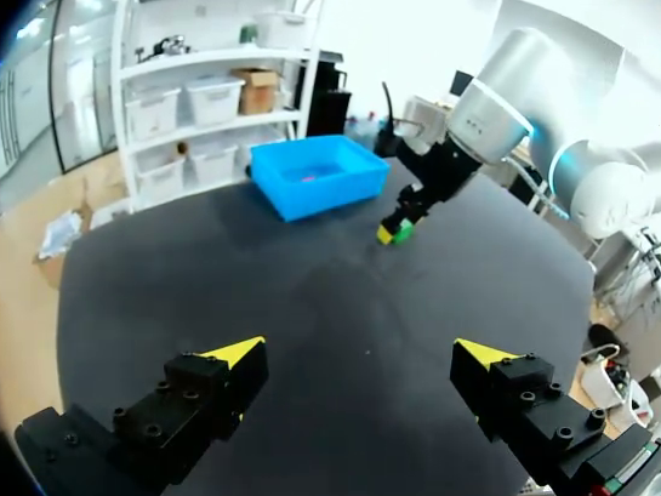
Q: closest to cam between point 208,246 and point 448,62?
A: point 208,246
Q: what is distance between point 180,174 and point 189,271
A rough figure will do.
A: 1272 millimetres
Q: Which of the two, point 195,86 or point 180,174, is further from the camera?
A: point 180,174
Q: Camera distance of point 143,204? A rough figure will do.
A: 1253 millimetres
